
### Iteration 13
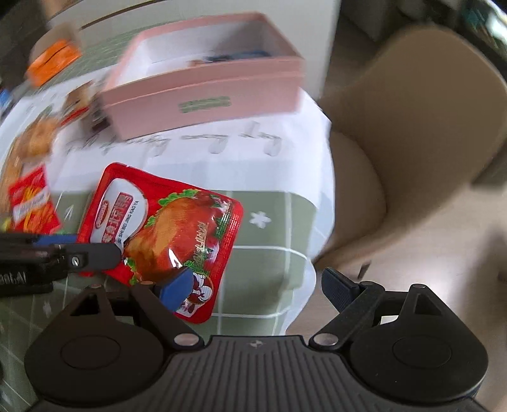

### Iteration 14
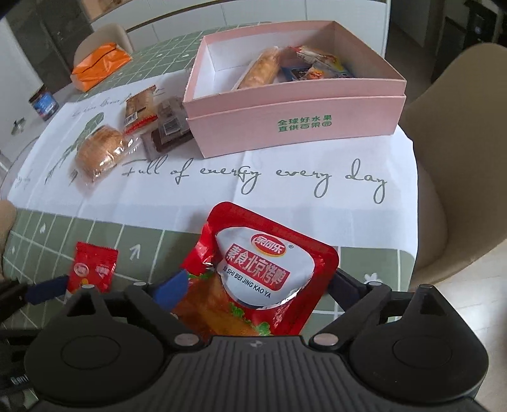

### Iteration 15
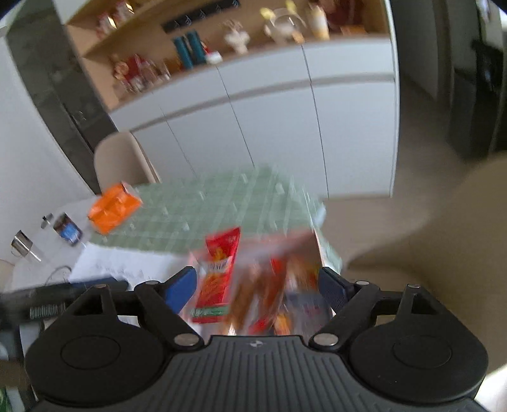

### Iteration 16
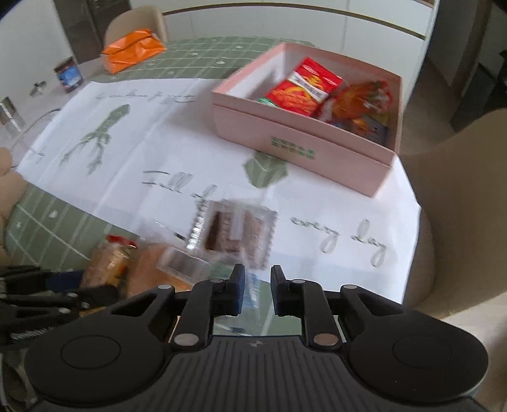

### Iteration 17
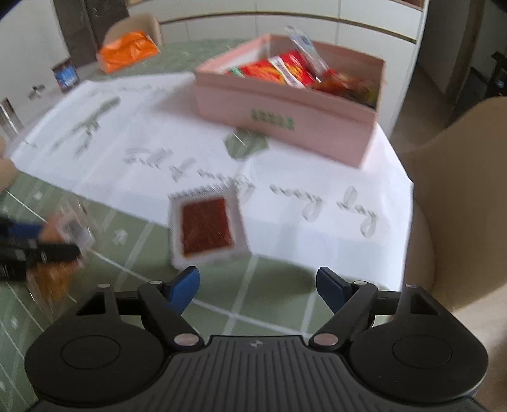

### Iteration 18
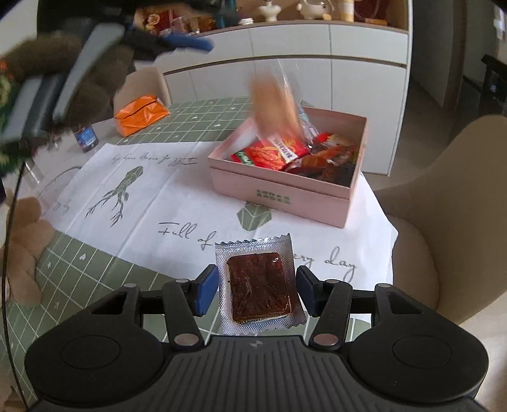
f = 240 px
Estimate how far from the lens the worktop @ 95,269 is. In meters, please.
0.292 metres.

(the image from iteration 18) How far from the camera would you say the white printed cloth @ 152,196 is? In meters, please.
0.384 metres.

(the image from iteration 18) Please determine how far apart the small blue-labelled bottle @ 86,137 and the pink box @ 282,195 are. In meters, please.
0.680 metres.

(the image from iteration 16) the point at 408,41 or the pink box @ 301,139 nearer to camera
The pink box @ 301,139.

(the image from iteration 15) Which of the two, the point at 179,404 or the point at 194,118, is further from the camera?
The point at 194,118.

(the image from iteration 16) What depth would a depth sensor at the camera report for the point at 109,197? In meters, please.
0.245 metres.

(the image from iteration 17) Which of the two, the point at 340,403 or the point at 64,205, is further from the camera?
The point at 64,205.

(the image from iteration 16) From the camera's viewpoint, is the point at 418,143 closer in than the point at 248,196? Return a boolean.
False

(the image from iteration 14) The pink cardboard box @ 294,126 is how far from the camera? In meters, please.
0.200 metres.

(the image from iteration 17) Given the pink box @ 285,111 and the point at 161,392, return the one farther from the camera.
The pink box @ 285,111.

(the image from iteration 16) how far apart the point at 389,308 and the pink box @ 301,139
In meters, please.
0.185 metres.

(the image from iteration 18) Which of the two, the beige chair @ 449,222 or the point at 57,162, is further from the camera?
The point at 57,162.

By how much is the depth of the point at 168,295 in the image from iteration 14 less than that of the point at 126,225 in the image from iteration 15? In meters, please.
0.475 metres.

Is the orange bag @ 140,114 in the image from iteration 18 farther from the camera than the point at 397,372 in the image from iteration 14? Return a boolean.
True

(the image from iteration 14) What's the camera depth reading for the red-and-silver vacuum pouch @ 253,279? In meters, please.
0.117 metres.

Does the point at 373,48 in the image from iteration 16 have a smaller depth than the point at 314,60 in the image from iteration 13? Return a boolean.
True

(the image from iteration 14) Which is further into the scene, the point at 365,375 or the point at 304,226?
The point at 304,226.

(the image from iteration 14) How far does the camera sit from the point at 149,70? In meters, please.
0.385 metres.

